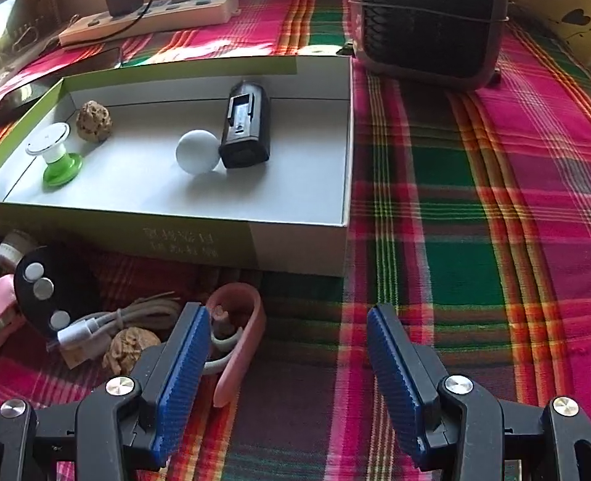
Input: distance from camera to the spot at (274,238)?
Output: About 14.9 cm.
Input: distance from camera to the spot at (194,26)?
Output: About 38.9 cm.
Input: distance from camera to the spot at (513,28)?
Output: About 38.0 cm.
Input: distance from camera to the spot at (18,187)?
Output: About 22.0 cm.
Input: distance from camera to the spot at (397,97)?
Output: About 25.9 cm.
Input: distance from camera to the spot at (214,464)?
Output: About 12.1 cm.
